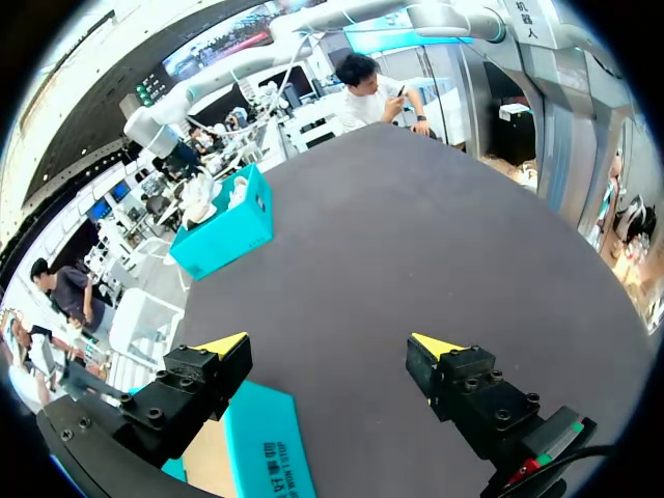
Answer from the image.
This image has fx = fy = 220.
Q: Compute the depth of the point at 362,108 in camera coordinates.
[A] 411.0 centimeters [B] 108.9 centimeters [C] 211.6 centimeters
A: B
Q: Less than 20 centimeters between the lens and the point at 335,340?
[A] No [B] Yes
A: A
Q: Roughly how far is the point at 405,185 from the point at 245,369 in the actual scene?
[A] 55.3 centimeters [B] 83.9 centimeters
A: A
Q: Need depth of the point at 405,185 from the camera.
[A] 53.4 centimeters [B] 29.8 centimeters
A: A
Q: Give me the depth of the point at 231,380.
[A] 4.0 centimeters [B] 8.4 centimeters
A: B
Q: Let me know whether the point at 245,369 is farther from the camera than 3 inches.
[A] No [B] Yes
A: B
